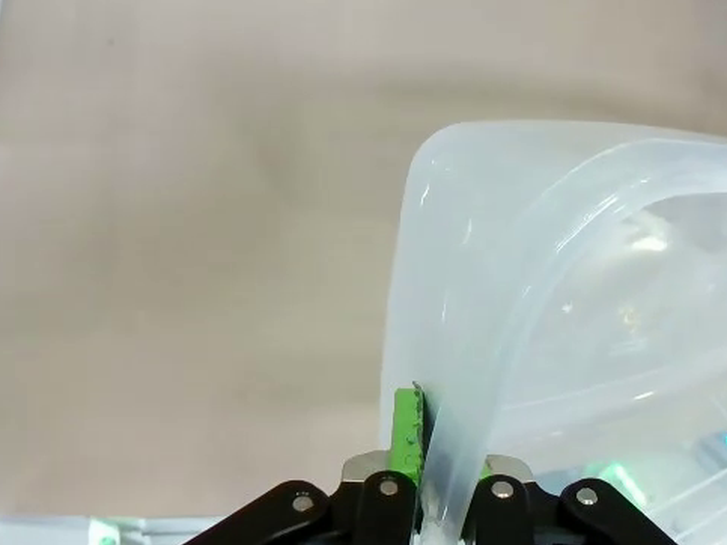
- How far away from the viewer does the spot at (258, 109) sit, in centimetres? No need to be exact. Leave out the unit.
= 30
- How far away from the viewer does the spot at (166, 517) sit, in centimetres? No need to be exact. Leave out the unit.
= 38
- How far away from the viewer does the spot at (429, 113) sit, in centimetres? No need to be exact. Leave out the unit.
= 32
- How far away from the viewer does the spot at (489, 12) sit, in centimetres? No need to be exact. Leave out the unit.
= 31
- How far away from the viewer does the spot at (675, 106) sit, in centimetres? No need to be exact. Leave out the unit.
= 37
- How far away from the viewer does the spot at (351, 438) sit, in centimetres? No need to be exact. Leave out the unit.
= 40
